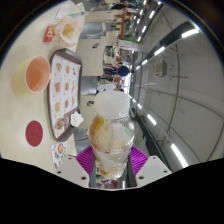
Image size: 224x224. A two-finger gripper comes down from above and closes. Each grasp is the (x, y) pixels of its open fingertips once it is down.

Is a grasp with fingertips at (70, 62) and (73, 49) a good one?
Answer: Yes

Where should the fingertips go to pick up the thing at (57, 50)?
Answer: [[67, 47], [70, 61]]

